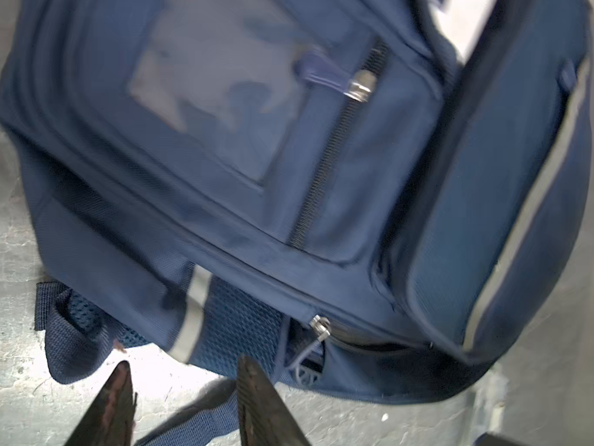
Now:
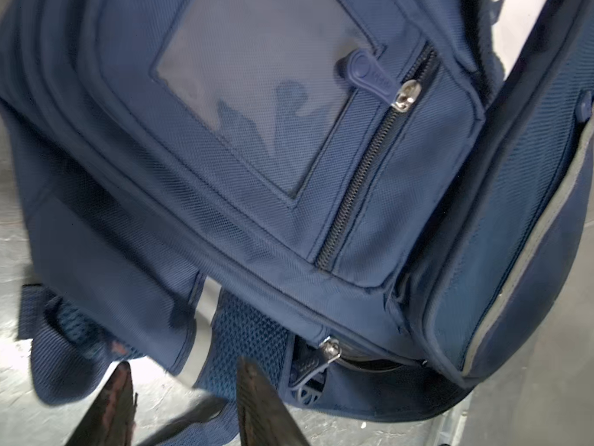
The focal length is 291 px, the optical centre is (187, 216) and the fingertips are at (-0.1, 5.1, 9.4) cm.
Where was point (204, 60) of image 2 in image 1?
[171, 77]
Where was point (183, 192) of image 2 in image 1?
[160, 187]
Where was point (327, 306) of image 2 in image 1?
[310, 285]
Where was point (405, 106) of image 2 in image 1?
[360, 94]
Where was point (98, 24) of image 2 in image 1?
[77, 58]
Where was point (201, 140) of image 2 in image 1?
[171, 142]
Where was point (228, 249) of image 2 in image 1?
[207, 235]
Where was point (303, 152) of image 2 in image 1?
[268, 144]
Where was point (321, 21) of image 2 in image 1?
[272, 29]
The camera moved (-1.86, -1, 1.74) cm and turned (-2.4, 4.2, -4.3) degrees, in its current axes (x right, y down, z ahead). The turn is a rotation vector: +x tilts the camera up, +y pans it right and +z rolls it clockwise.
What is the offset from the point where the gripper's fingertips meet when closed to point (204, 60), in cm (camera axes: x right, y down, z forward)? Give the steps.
In image 1: (171, 77)
Lens distortion: small
Without the rotation = (171, 77) rotated by (2.4, -4.2, 4.3) degrees = (160, 59)
Parallax in x = 160 - 204 = -44 px
Pixels from centre = 160 - 187 = -27 px
Depth = (focal length * move right - pixels from centre * move ahead) / parallax = (291 * (-1.86) - (-27) * 1.74) / (-44) = (-541.26 - (-46.98)) / (-44) = -494.28 / (-44) = 11.2 cm
Right of the camera: about 0.7 cm
Down from the camera: about -5.6 cm
Offset = (right, down, depth) - fingertips = (0.7, -5.6, 11.2) - (-0.1, 5.1, 9.4) = (0.8, -10.7, 1.8) cm
Between the fingers? no
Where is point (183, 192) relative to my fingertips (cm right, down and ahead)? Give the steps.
In image 1: (160, 187)
Lens distortion: small
Without the rotation = (160, 187) rotated by (2.4, -4.2, 4.3) degrees = (141, 172)
Parallax in x = 141 - 183 = -42 px
Pixels from centre = 141 - 187 = -46 px
Depth = (focal length * move right - pixels from centre * move ahead) / parallax = (291 * (-1.86) - (-46) * 1.74) / (-42) = (-541.26 - (-80.04)) / (-42) = -461.22 / (-42) = 11.0 cm
Right of the camera = (x - centre x) * depth / focal length = (183 - 187) * 11.0 / 291 = -0.2 cm
Down from the camera = (y - centre y) * depth / focal length = (192 - 216) * 11.0 / 291 = -0.9 cm
Offset = (right, down, depth) - fingertips = (-0.2, -0.9, 11.0) - (-0.1, 5.1, 9.4) = (-0.1, -6.0, 1.6) cm
Between the fingers? no
